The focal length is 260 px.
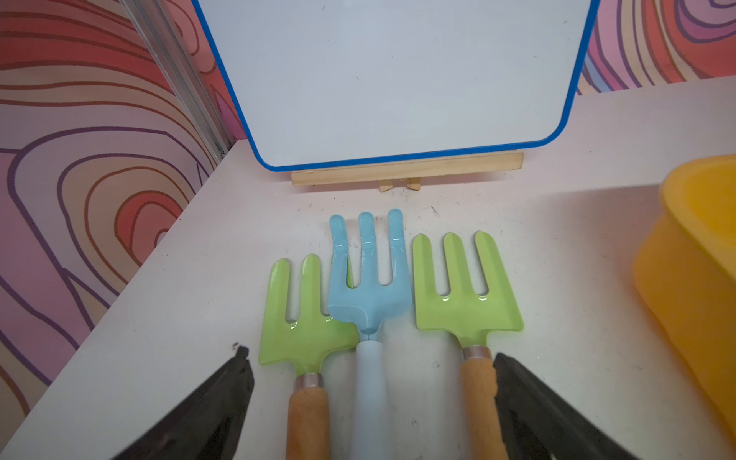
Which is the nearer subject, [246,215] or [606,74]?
[246,215]

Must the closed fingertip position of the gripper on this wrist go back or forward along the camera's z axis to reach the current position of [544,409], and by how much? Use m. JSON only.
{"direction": "back", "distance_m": 0.027}

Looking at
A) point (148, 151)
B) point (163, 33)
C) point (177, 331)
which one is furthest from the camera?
point (163, 33)

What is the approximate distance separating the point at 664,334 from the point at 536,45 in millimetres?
199

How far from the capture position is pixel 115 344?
211 mm

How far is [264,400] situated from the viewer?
16.6cm

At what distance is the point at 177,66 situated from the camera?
1.259 feet

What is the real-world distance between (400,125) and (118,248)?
32.8 cm

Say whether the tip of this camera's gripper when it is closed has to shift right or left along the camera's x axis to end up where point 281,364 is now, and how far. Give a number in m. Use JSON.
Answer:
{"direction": "left", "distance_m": 0.061}

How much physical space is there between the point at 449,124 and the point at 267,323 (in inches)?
8.62

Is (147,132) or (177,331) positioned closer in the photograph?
(177,331)

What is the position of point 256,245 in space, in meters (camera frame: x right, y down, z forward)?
(-0.115, 0.019, 0.263)

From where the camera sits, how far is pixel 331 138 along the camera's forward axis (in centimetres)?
25.4

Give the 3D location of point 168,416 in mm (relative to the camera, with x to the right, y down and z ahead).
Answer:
(-52, 46, 66)

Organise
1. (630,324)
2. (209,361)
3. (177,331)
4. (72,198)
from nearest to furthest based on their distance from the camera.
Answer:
(630,324)
(209,361)
(177,331)
(72,198)

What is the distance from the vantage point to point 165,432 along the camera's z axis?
0.062 meters

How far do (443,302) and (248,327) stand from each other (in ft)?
0.499

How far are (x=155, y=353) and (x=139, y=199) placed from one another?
204 mm

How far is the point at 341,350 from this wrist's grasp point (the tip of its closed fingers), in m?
0.091

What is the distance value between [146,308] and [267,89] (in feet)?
0.704

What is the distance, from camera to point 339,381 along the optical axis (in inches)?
6.57

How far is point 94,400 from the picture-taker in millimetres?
182

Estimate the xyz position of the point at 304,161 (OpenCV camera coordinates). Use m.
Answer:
(-0.067, -0.063, 0.271)

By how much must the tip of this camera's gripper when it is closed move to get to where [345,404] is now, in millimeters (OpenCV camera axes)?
(-14, 52, 62)

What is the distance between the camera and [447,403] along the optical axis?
15.0 cm

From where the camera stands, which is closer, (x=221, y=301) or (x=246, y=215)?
(x=221, y=301)

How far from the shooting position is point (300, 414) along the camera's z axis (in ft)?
0.454
